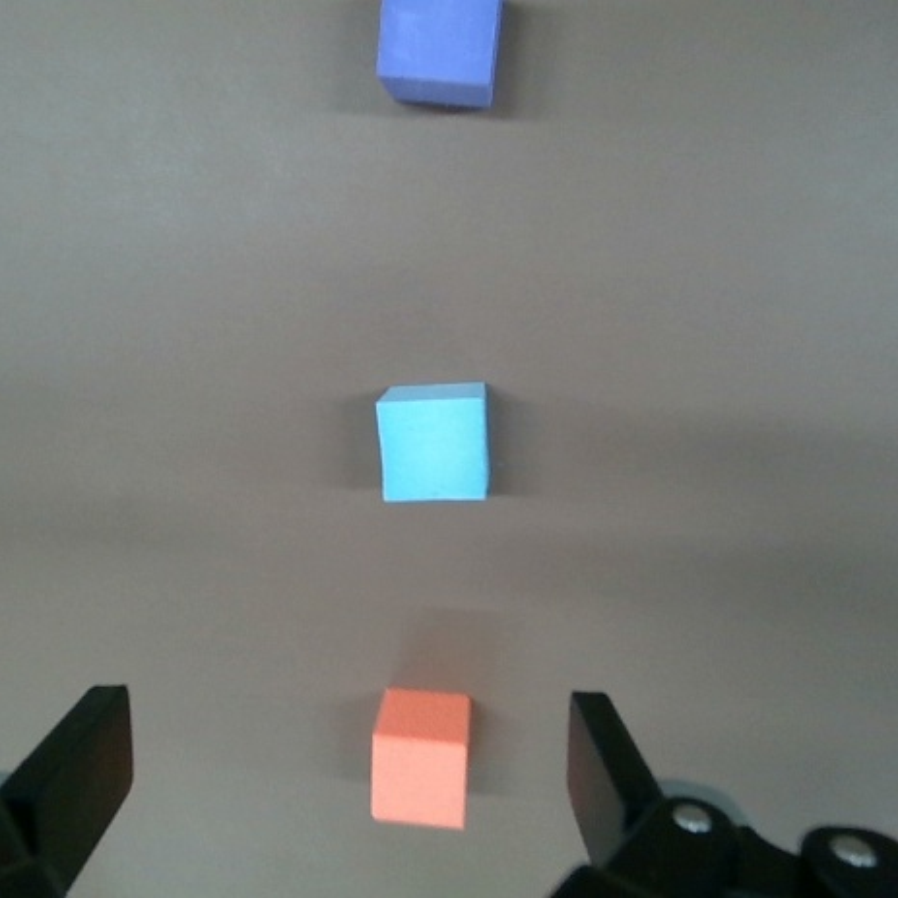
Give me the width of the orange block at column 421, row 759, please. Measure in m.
0.063 metres
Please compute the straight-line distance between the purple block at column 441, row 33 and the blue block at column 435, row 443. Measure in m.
0.216 metres
